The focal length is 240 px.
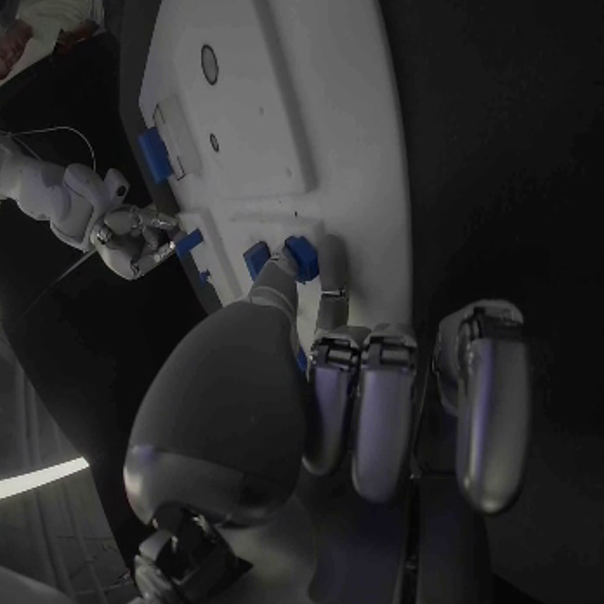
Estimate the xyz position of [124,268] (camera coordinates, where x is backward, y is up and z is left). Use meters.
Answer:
(-0.296, 0.042, 0.273)

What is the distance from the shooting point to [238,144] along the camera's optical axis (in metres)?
0.137

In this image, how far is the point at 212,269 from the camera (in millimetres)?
314

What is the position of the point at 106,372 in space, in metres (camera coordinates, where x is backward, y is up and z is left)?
(-0.855, -0.270, 0.920)

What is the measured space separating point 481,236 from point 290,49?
106 mm

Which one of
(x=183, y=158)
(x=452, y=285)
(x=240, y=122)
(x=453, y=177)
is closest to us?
(x=453, y=177)

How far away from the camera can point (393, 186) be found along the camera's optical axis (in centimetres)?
9.1

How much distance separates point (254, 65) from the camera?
0.306 ft

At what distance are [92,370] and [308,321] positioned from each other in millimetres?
1208

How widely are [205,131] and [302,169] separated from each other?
0.342 feet

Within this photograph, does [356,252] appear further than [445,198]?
Yes

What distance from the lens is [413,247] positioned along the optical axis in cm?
10.4

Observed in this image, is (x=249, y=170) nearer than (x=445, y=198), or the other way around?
(x=445, y=198)

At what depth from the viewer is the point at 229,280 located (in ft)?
0.948

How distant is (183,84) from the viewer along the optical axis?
5.74 inches

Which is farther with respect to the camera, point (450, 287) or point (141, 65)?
point (141, 65)

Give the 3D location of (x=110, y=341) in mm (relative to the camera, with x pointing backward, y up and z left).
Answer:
(-856, -146, 884)

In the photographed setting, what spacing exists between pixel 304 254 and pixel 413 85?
89mm

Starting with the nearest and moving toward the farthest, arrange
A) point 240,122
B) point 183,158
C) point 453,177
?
point 453,177
point 240,122
point 183,158

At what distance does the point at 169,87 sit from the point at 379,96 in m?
0.230

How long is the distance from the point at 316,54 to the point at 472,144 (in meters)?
0.069

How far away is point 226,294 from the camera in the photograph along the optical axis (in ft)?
1.086

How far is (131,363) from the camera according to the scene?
0.888 metres
